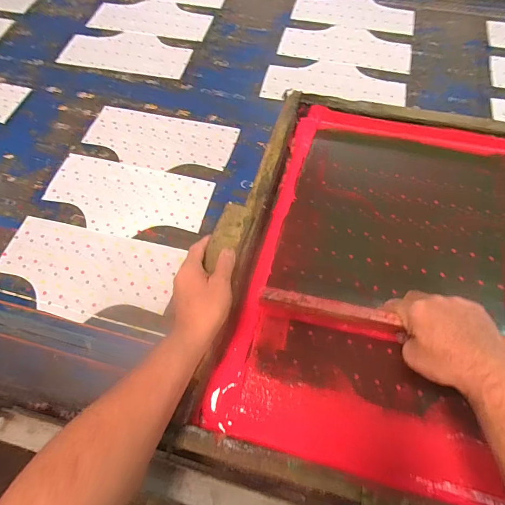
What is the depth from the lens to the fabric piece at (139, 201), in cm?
64.7
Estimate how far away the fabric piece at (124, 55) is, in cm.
85.8
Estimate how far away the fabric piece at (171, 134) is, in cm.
71.6
